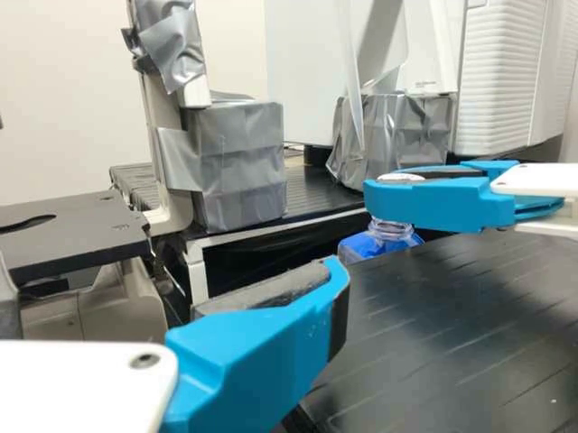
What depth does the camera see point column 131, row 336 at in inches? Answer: 13.2
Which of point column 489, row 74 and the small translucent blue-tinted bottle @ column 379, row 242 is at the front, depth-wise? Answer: small translucent blue-tinted bottle @ column 379, row 242
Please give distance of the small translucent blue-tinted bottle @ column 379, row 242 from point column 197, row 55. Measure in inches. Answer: 8.4
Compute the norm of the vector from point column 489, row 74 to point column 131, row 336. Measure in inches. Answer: 17.9
